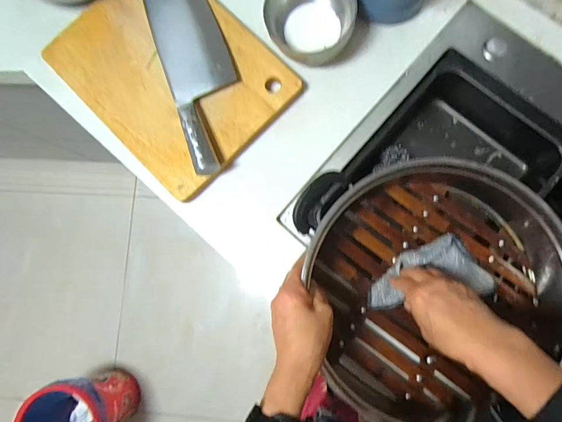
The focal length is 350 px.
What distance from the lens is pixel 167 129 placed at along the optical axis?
543 millimetres

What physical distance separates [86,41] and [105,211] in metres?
1.216

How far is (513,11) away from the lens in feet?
1.654

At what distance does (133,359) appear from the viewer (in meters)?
1.321

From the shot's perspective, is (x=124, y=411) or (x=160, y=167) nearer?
(x=160, y=167)

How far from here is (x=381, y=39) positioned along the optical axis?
1.700ft

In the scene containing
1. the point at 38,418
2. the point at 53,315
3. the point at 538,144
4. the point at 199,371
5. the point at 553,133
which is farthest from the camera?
the point at 53,315

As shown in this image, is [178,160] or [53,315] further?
[53,315]

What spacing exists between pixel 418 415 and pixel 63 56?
2.376ft

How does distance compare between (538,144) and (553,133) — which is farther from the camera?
(538,144)

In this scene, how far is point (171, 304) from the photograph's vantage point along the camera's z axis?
1.354 metres

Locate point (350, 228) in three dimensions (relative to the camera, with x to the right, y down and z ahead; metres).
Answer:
(0.100, 0.025, 0.486)

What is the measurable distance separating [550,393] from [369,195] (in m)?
0.302

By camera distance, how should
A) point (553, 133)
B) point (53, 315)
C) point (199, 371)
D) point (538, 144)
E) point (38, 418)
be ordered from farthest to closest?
point (53, 315) → point (199, 371) → point (38, 418) → point (538, 144) → point (553, 133)

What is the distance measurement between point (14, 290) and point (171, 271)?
0.717m

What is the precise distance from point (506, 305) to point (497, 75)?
34.4 centimetres

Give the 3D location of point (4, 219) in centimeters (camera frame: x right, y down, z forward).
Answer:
(-111.6, 3.7, 153.3)

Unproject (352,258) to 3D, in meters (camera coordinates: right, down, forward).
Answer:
(0.102, 0.067, 0.481)

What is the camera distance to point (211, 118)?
0.529 m

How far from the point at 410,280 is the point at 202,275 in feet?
3.447

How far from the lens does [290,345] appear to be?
357 millimetres

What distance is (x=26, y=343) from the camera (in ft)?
5.181

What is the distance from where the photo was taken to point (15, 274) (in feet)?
5.149
